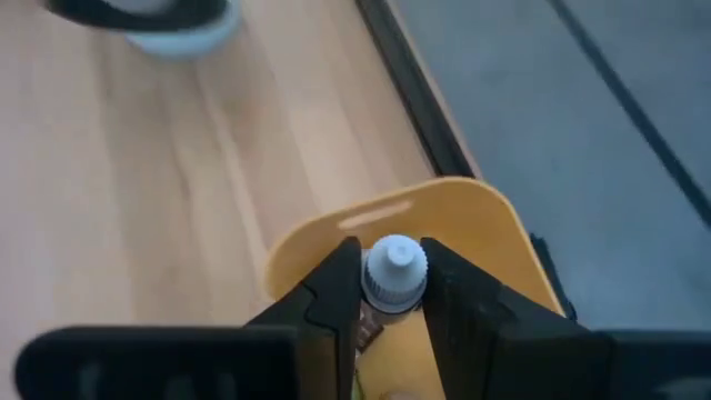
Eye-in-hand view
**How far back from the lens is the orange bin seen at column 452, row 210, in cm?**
The orange bin seen at column 452, row 210 sits 24.1 centimeters from the camera.

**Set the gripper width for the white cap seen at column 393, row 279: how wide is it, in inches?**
To fit around the white cap seen at column 393, row 279, the fingers should spread 0.6 inches.

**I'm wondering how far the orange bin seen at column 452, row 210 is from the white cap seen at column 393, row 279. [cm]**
Measured in 3D, the distance from the white cap seen at column 393, row 279 to the orange bin seen at column 452, row 210 is 16.8 centimeters.

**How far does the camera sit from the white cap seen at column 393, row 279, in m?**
The z-distance from the camera to the white cap seen at column 393, row 279 is 0.083 meters.

